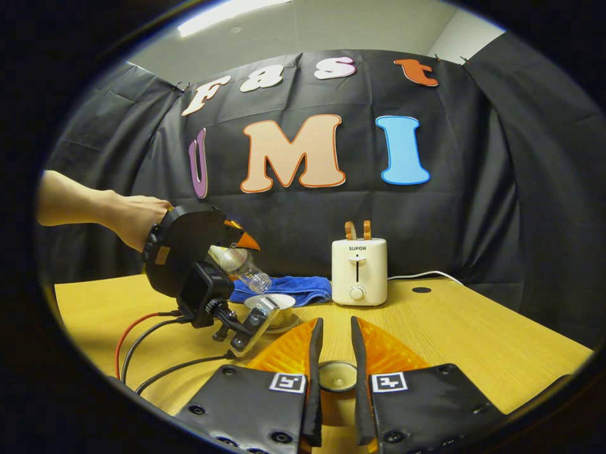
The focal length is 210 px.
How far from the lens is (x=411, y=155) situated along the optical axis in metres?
0.540

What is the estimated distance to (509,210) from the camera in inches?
15.30

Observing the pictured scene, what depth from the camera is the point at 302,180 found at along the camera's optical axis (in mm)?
649

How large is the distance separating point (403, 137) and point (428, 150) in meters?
0.098

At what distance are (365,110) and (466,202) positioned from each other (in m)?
0.505

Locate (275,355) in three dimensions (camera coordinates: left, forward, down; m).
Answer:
(0.019, 0.089, 0.078)

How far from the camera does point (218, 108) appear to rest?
0.790 meters

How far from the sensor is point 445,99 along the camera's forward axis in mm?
483

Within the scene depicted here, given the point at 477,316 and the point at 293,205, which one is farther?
the point at 293,205

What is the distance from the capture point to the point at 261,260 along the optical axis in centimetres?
73.6

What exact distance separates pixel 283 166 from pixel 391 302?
1.867 feet

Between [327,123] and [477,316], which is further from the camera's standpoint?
[327,123]

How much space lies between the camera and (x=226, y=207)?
0.746 meters

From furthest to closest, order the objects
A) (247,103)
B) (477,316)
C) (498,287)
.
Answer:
(247,103) > (498,287) > (477,316)

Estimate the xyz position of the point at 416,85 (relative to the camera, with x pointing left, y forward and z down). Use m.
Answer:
(-0.415, 0.528, -0.670)

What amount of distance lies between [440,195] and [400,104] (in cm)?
41.7

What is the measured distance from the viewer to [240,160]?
716 millimetres

